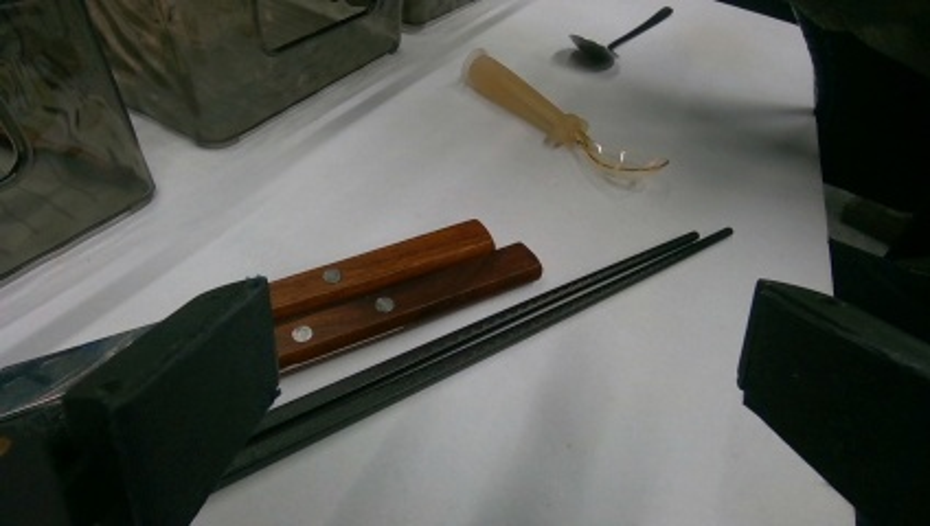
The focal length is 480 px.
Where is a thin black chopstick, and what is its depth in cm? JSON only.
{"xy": [308, 419], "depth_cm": 13.3}
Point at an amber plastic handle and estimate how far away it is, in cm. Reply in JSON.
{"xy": [490, 75], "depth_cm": 26.6}
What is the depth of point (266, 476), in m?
0.12
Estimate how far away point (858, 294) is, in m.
0.30
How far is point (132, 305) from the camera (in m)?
0.15
